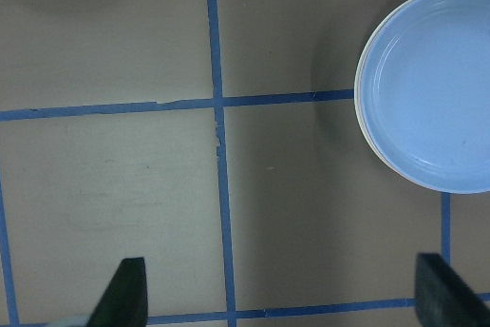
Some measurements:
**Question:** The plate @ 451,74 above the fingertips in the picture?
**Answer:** yes

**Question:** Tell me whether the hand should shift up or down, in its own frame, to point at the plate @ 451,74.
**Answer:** up

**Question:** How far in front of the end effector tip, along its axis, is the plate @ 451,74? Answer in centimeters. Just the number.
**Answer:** 30.9

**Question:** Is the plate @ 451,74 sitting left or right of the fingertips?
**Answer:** right

